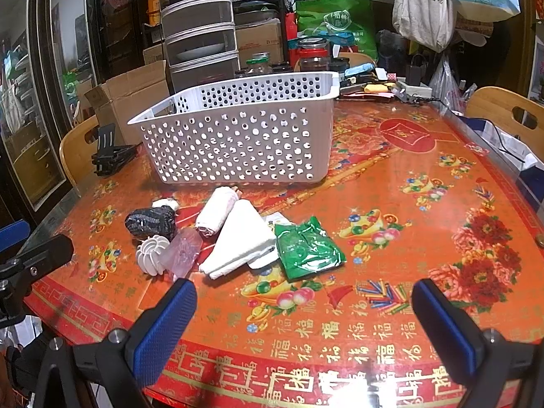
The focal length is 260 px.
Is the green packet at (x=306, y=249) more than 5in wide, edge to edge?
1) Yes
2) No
2) No
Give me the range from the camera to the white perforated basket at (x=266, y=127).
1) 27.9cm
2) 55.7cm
1) 27.9cm
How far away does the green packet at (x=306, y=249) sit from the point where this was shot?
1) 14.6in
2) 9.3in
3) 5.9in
2) 9.3in
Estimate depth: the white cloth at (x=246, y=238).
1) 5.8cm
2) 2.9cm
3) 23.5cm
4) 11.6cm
3) 23.5cm
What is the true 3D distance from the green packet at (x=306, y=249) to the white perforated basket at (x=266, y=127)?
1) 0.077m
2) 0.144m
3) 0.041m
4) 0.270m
2) 0.144m
